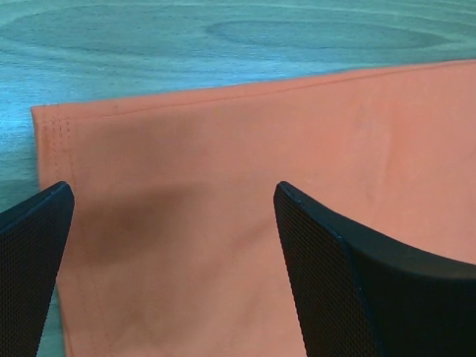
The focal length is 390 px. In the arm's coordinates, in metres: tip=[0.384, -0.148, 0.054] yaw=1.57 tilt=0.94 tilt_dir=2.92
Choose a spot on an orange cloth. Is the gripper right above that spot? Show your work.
Orange cloth: pixel (175, 285)
Spot straight below the gripper: (152, 184)
Gap right in the picture ~ 0.011 m
Gap up in the picture ~ -0.050 m
Picture right, in the arm's axes = (cos(yaw), sin(yaw)) = (cos(1.57), sin(1.57)) = (0.001, 1.000)
Picture up, in the arm's axes = (-sin(yaw), cos(yaw)) = (-1.000, 0.001)
Move = gap right * picture right + gap up * picture up = 0.011 * (0.001, 1.000) + (-0.050) * (-1.000, 0.001) = (0.050, 0.011) m
Target = tip + move = (0.384, -0.148) + (0.050, 0.011) = (0.434, -0.137) m
Distance to move = sqrt(0.050**2 + 0.011**2) = 0.051 m
Lined up (within 0.02 m)? 0.051 >= 0.02, so no
